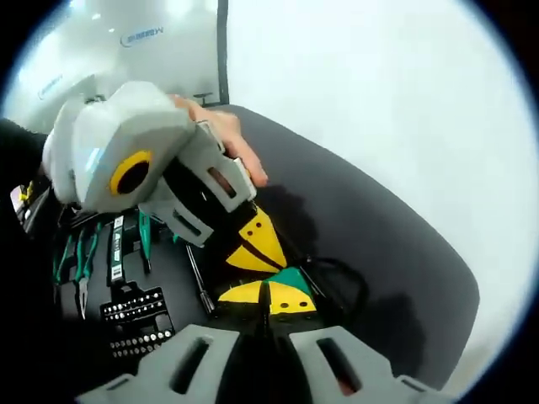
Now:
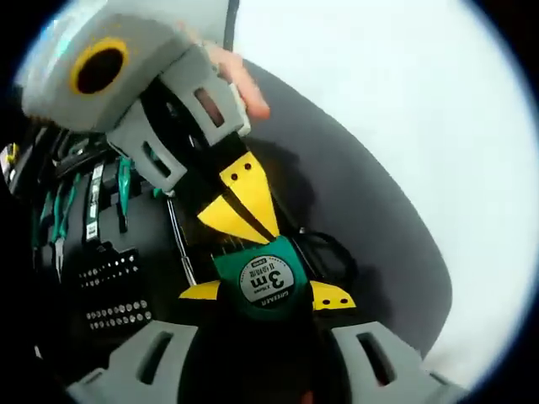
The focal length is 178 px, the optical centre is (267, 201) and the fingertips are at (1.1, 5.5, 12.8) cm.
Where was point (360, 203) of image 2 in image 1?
[366, 226]
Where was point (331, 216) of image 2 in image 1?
[337, 242]
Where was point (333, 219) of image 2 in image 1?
[339, 244]
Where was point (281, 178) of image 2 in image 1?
[287, 216]
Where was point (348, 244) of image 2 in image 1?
[358, 265]
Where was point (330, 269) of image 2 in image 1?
[342, 291]
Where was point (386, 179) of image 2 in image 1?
[393, 200]
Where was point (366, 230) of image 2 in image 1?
[376, 249]
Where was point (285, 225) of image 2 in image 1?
[292, 257]
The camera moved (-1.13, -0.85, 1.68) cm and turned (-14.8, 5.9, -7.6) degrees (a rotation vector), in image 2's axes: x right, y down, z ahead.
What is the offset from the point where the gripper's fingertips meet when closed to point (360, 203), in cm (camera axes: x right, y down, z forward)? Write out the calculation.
Match in image 1: (366, 226)
Lens distortion: too large to triangulate
Depth by eye ≈ 20.1 cm
Right of the camera ≈ 11.5 cm
Down from the camera ≈ 0.2 cm
From the fingertips = (right, down, depth) - fingertips = (11.5, 0.2, 20.1) - (1.1, 5.5, 12.8) = (10.4, -5.3, 7.3) cm
Is that point where the fingertips would close? no
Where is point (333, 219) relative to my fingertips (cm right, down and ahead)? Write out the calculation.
Match in image 1: (339, 244)
Lens distortion: too large to triangulate
Depth by eye ≈ 17.8 cm
Right of the camera ≈ 6.9 cm
Down from the camera ≈ 1.9 cm
From the fingertips = (right, down, depth) - fingertips = (6.9, 1.9, 17.8) - (1.1, 5.5, 12.8) = (5.8, -3.6, 5.0) cm
Is that point where the fingertips would close? no
